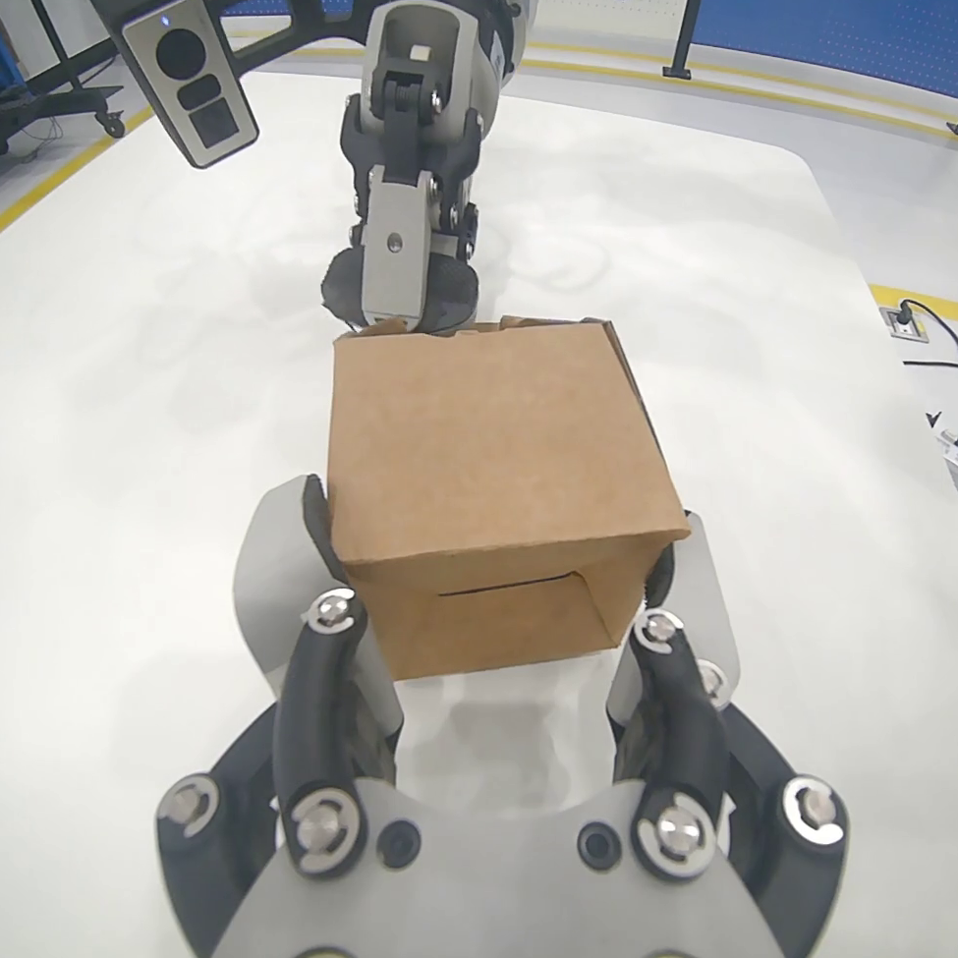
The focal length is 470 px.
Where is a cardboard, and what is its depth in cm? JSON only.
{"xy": [504, 496], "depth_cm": 10.4}
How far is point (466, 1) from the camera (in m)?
0.171
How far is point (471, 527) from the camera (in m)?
0.100
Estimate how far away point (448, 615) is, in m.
0.126
